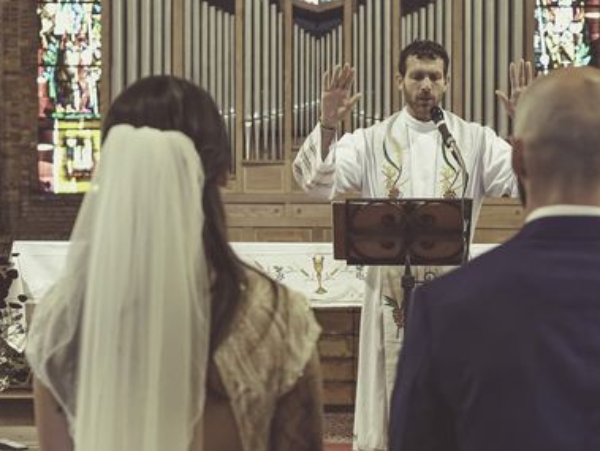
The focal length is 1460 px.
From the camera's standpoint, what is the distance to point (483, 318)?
1.97m

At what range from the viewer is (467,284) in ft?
6.52

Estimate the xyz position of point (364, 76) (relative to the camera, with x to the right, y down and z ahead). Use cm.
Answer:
(49, -111, 1088)

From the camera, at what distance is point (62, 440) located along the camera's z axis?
2367 millimetres

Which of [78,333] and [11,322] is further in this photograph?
[11,322]

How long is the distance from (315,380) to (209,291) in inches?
8.4

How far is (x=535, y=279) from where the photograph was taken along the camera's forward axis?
78.0 inches

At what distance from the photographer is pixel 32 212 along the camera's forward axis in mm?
14559

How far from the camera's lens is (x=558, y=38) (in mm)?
14797

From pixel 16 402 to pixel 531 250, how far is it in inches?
314

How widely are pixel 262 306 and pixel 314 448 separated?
0.82 ft

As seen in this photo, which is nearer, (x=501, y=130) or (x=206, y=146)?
(x=206, y=146)

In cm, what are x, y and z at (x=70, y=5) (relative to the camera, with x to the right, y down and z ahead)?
(-235, -225, 1501)

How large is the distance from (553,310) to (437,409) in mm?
216

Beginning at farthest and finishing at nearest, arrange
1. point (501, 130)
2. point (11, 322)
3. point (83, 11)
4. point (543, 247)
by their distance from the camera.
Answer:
point (83, 11)
point (501, 130)
point (11, 322)
point (543, 247)

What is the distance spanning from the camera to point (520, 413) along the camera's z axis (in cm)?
196

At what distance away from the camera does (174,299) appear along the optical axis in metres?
2.23

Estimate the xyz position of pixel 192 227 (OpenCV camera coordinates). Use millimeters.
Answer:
(-165, 2, 2248)

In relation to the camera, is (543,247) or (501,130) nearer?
(543,247)

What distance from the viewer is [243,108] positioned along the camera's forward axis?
35.7 feet

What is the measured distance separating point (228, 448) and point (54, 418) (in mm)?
295

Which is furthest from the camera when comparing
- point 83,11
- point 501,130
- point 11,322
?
point 83,11

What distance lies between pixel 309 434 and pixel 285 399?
0.26 ft
